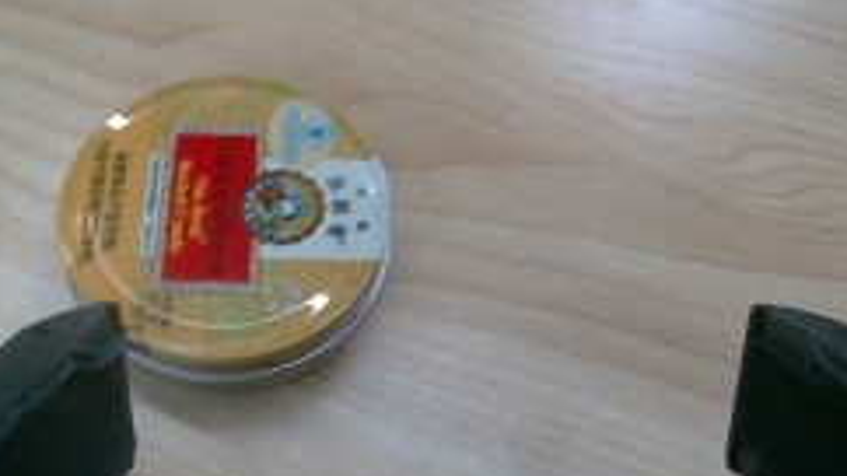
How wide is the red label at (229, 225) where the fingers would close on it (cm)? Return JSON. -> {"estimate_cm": 1.5}
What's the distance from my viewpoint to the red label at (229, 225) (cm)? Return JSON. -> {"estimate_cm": 15.8}
